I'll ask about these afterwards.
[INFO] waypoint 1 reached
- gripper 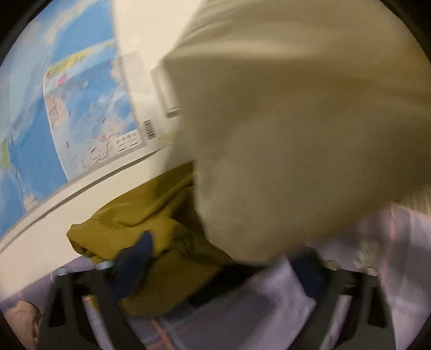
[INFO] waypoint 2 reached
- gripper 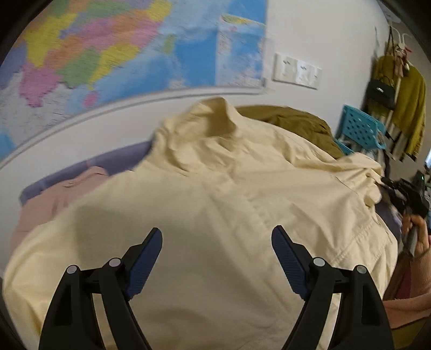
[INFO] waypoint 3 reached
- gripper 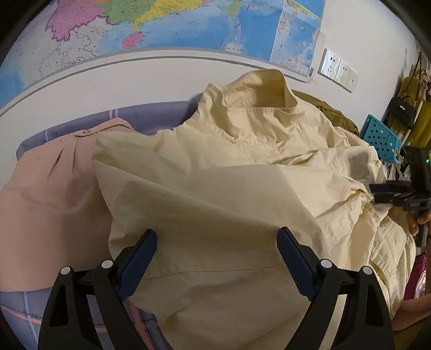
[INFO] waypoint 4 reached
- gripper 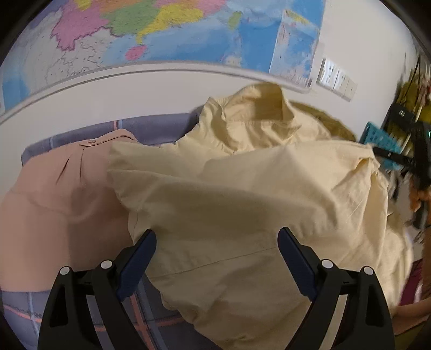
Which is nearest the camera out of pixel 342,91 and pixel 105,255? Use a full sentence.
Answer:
Comparing pixel 342,91 and pixel 105,255, the smaller distance from the camera belongs to pixel 105,255.
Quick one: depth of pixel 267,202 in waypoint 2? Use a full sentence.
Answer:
Looking through the camera, pixel 267,202 in waypoint 2 is about 277 millimeters away.
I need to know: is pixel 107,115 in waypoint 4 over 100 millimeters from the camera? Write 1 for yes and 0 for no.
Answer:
1
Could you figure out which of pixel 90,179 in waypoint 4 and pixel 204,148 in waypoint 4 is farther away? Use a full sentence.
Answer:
Checking pixel 90,179 in waypoint 4 against pixel 204,148 in waypoint 4, the farther from the camera turns out to be pixel 204,148 in waypoint 4.
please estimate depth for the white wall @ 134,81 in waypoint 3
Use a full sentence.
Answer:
The estimated depth of the white wall @ 134,81 in waypoint 3 from the camera is 231 millimeters.
